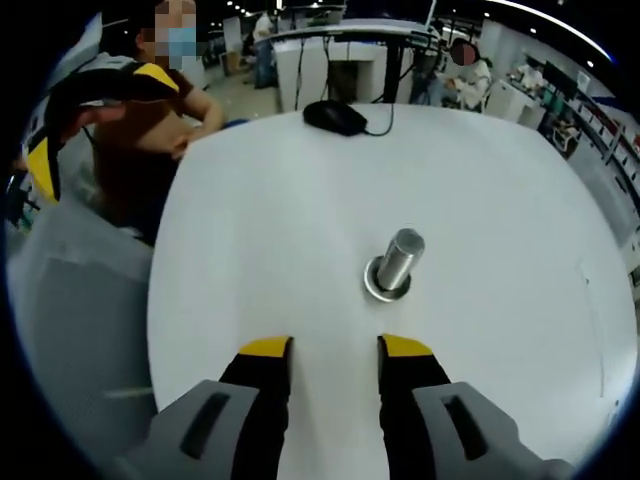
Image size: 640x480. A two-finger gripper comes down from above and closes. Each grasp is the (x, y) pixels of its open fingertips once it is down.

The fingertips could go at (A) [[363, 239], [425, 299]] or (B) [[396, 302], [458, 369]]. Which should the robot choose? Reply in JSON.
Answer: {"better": "A", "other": "misses"}

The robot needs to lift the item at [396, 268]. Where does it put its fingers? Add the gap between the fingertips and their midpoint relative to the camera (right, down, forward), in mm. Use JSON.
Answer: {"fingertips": [[369, 250], [423, 281]], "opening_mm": 42, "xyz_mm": [45, 14, 133]}

